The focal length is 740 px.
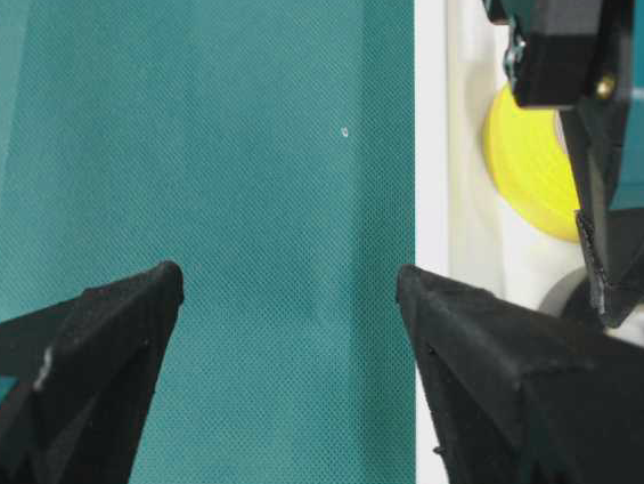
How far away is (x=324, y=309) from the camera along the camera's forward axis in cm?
25.2

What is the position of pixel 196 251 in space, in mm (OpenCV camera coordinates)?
(-43, 3, 252)

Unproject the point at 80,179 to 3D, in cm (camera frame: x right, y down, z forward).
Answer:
(-8.3, -2.1, 25.4)

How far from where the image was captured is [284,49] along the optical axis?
27.4cm

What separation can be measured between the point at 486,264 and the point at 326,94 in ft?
0.275

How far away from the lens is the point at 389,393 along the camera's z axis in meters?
0.247

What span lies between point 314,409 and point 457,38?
14.7cm

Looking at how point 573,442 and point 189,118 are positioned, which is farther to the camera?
point 189,118

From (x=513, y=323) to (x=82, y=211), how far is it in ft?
0.593

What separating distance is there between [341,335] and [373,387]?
2.0cm

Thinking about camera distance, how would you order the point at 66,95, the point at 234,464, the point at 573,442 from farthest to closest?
the point at 66,95, the point at 234,464, the point at 573,442

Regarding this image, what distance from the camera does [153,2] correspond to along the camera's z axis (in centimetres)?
27.3

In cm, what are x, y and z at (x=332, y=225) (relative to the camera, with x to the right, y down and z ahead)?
(0.4, -0.6, 25.9)

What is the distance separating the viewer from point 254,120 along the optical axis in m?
0.266

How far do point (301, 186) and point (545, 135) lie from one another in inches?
3.33

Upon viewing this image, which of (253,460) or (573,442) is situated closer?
(573,442)

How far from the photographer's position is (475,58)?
0.280 m

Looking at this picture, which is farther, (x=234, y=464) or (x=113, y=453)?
(x=234, y=464)

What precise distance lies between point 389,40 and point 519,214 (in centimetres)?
8.1

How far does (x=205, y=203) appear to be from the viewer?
0.257m

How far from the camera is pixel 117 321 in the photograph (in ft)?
0.370

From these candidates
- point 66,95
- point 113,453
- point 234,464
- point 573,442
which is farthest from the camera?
point 66,95

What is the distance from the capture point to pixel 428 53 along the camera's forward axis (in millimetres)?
232
